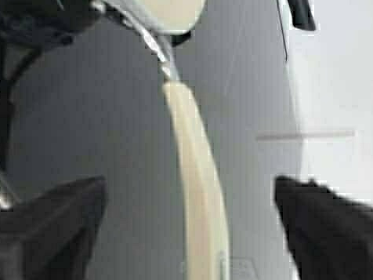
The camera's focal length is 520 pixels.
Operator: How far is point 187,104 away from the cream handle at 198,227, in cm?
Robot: 5.3 centimeters
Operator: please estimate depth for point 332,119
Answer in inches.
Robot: 38.6 inches
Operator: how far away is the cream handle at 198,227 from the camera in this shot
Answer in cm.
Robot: 21.6 centimeters
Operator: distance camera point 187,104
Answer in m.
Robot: 0.227 meters
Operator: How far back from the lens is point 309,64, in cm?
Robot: 91.7 centimeters
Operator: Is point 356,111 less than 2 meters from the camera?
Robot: yes
